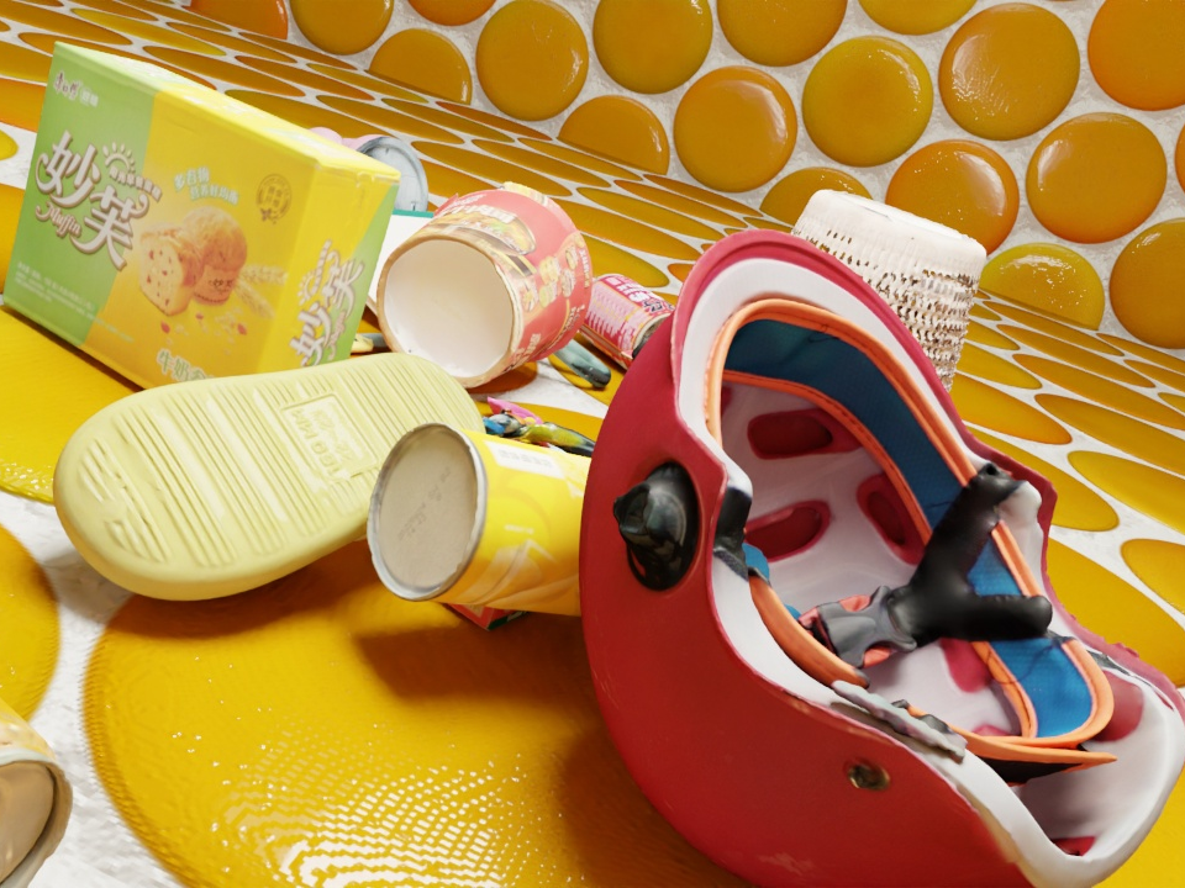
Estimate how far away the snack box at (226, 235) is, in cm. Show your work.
Edge pixels: (25, 187), (369, 287)
Physical span ≈ 19.9 cm
Span in pixels = √((369 - 25)² + (287 - 187)²) = 358 px
Focal length ≈ 1130 px
Distance = focal length × physical span / span in pixels = 1130 × 19.9 / 358 = 62.8 cm
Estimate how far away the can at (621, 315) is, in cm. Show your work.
Edge pixels: (593, 282), (655, 330)
Physical span ≈ 6.7 cm
Span in pixels = √((655 - 593)² + (330 - 282)²) = 78 px
Distance = focal length × physical span / span in pixels = 1130 × 6.7 / 78 = 97.1 cm
